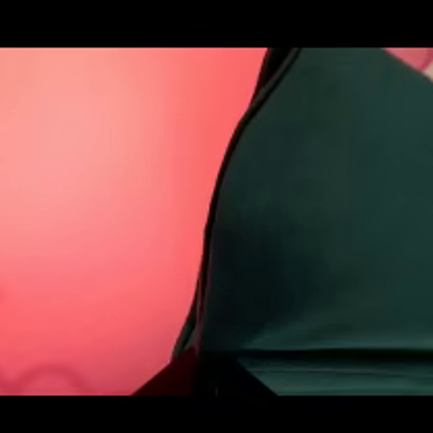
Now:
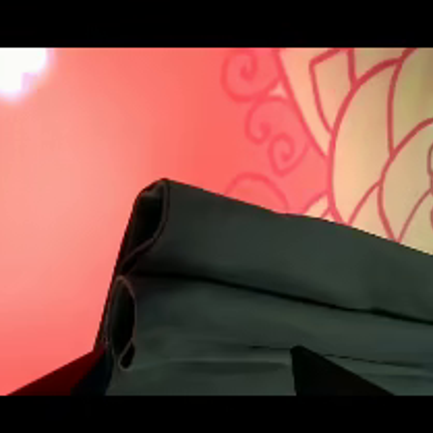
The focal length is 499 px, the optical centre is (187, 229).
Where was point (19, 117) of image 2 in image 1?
out of view
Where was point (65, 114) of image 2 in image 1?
out of view
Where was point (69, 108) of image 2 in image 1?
out of view
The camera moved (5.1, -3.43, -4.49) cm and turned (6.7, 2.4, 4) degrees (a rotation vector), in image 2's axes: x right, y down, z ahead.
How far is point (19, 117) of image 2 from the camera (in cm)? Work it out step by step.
Same point in image 1: out of view, so can't triangulate
Depth by eye ≈ 22.1 cm
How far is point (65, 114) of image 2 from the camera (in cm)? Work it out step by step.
Same point in image 1: out of view, so can't triangulate
Depth by eye ≈ 23.1 cm
